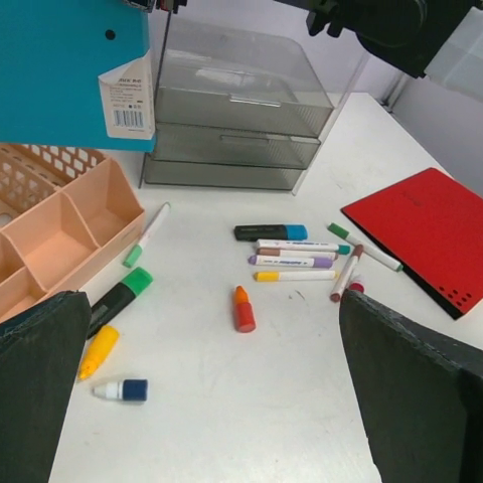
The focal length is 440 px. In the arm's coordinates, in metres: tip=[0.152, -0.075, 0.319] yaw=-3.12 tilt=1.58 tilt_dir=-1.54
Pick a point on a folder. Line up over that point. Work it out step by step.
Folder: at (19, 70)
Spot straight below the gripper: below the image
Error right in the image ≈ -0.151 m
Error up in the image ≈ 0.278 m
Image right, in the arm's axes = (cos(yaw), sin(yaw)) = (cos(-3.12), sin(-3.12)) = (-1.000, -0.022)
Image up, in the arm's axes = (-sin(yaw), cos(yaw)) = (0.022, -1.000)
Move = error right × image right + error up × image up = -0.151 × (-1.000, -0.022) + 0.278 × (0.022, -1.000) = (0.157, -0.275) m
New position = tip + move = (0.152, -0.075) + (0.157, -0.275) = (0.309, -0.350) m
Length of the move = √(0.157² + (-0.275)²) = 0.317 m
Lined up to begin with (within 0.02 m)? 0.317 ≥ 0.02, so no
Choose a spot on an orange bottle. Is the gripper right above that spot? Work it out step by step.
Orange bottle: at (244, 322)
Spot straight below the gripper: below the image
Error right in the image ≈ 0.113 m
Error up in the image ≈ 0.180 m
Image right, in the arm's axes = (cos(yaw), sin(yaw)) = (cos(-3.12), sin(-3.12)) = (-1.000, -0.022)
Image up, in the arm's axes = (-sin(yaw), cos(yaw)) = (0.022, -1.000)
Move = error right × image right + error up × image up = 0.113 × (-1.000, -0.022) + 0.180 × (0.022, -1.000) = (-0.109, -0.182) m
New position = tip + move = (0.152, -0.075) + (-0.109, -0.182) = (0.043, -0.257) m
Length of the move = √((-0.109)² + (-0.182)²) = 0.212 m
Lined up (within 0.02 m)? 0.212 ≥ 0.02, so no
